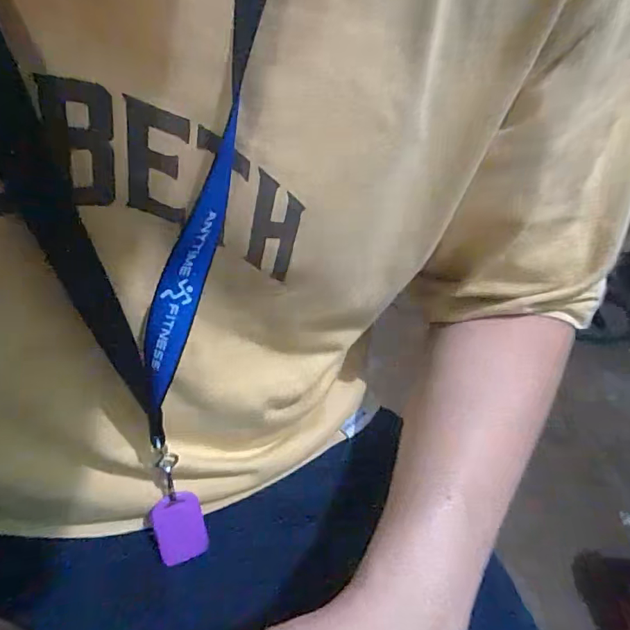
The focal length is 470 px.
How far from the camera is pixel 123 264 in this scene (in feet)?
0.702

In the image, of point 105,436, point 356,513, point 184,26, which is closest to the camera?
point 184,26

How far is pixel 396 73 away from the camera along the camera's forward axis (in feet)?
0.582

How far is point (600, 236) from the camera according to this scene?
271 millimetres

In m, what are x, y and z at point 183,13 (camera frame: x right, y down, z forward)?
(-0.043, -0.099, 0.155)

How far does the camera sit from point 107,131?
0.179 m

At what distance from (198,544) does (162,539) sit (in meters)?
0.022

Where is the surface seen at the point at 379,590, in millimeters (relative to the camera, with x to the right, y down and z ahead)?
(28, 122, 208)

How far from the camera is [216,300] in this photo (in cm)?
23.3

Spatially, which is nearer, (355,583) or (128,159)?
(128,159)

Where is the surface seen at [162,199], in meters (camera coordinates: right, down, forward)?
(-0.065, -0.049, 0.199)

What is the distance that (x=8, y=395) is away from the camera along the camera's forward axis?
21.1 centimetres

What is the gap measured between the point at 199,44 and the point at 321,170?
0.208 feet

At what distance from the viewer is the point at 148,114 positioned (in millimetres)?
176

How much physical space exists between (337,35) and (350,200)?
6.6 centimetres

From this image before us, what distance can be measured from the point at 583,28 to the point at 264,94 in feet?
0.423

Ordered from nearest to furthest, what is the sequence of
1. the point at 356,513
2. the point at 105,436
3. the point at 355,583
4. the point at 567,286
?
the point at 355,583 → the point at 105,436 → the point at 567,286 → the point at 356,513

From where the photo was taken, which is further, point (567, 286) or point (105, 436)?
point (567, 286)

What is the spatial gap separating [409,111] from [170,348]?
0.147m

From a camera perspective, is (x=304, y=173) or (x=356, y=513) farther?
(x=356, y=513)

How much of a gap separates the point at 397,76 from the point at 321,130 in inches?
1.34

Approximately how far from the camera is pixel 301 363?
0.944 feet

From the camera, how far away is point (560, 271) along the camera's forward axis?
0.919 feet
